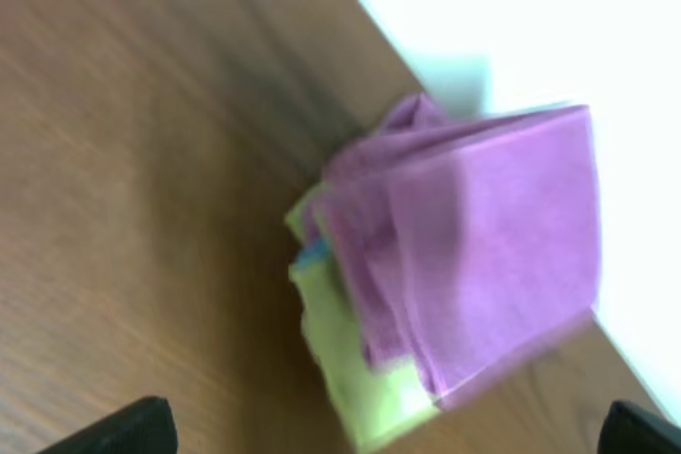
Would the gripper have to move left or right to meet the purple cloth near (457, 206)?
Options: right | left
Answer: right
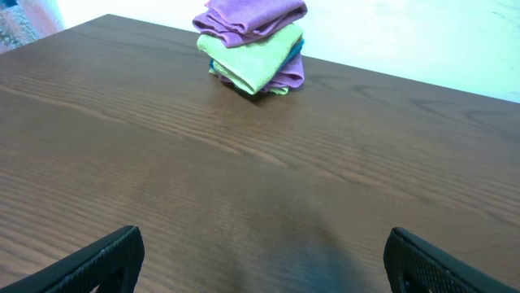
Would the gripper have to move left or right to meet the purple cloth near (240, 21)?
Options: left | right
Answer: left
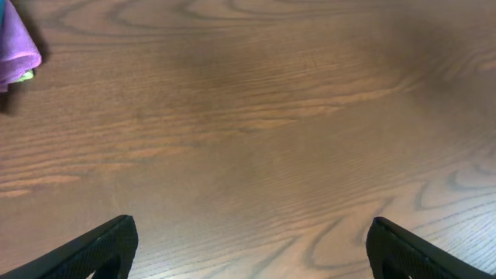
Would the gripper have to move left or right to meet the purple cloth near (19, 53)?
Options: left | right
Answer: left
